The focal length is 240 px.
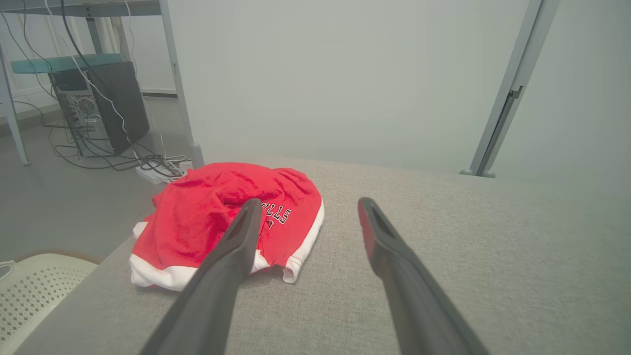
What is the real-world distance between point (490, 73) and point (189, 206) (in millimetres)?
793

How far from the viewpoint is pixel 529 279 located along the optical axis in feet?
0.741

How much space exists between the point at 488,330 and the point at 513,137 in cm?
75.4

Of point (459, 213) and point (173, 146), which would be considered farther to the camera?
point (173, 146)

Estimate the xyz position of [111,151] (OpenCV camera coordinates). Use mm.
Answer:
(-1150, -215, 1326)

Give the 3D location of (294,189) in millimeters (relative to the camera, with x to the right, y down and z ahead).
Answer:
(-28, 0, 330)

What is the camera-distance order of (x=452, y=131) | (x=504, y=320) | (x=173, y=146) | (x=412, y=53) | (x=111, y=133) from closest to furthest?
(x=504, y=320), (x=412, y=53), (x=452, y=131), (x=111, y=133), (x=173, y=146)

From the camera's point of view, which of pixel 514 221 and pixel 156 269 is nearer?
pixel 156 269

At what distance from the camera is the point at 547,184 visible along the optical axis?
75.4cm

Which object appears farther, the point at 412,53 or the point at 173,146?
the point at 173,146

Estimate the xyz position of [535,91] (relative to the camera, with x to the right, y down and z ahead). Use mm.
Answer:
(614, -271, 643)

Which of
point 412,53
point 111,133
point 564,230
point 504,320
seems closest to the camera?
point 504,320

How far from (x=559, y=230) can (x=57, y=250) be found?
937 millimetres

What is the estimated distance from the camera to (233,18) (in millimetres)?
670

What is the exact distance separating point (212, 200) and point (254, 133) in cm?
62.1

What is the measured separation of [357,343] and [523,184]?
1.415ft

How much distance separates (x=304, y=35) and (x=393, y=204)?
1.891 ft

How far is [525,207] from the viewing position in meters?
0.340

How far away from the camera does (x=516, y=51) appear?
1.980ft

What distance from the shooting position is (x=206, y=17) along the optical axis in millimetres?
677

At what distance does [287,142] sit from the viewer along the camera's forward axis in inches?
32.88

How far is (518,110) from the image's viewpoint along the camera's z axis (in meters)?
0.675

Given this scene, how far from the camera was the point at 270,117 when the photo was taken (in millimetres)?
799
